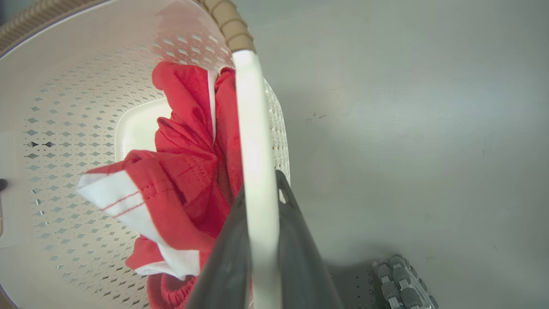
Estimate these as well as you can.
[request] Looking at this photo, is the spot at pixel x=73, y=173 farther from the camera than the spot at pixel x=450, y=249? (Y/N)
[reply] N
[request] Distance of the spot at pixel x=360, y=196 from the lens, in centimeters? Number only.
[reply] 33.7
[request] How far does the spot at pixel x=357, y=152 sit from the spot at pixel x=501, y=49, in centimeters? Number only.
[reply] 22.4
